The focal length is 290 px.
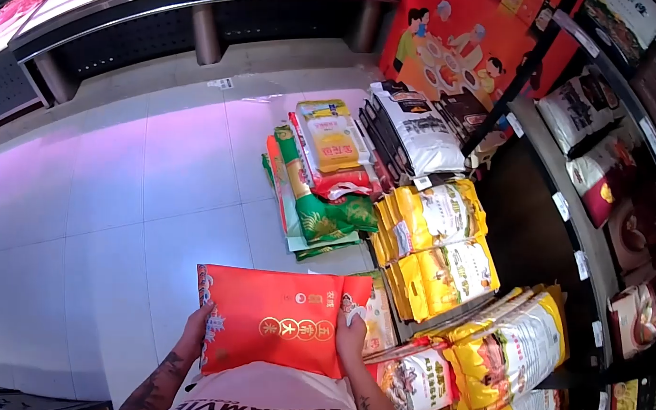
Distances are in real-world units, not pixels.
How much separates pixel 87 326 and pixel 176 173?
1.041 metres

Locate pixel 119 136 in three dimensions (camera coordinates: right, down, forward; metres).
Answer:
(-1.364, -0.467, 1.538)

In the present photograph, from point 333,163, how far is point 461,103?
0.877 m

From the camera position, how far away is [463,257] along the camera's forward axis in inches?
47.91

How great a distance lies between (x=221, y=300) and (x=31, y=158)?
1.963 metres

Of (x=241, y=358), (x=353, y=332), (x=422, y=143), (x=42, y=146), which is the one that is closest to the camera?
(x=241, y=358)

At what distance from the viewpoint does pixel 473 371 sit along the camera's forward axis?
2.765ft

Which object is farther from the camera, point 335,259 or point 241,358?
point 335,259

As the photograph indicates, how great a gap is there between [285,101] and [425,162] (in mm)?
1206

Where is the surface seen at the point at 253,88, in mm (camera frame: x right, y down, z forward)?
(-522, -861, 1977)

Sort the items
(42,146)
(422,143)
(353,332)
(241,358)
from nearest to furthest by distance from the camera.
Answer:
(241,358), (353,332), (422,143), (42,146)

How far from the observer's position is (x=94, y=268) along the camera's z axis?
47.71 inches

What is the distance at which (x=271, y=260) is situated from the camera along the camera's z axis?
4.853 ft

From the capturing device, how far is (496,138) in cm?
130.5

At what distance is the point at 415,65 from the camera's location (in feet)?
6.193

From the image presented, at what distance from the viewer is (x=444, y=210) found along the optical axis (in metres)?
1.207

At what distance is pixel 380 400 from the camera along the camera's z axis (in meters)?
0.449

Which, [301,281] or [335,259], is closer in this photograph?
[301,281]

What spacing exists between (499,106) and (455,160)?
0.993ft

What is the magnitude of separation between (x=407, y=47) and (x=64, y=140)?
8.427 ft

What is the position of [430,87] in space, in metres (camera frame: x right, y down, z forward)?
(0.740, -0.805, 1.842)

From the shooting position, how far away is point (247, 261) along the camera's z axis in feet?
4.770

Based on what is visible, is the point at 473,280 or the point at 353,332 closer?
the point at 353,332
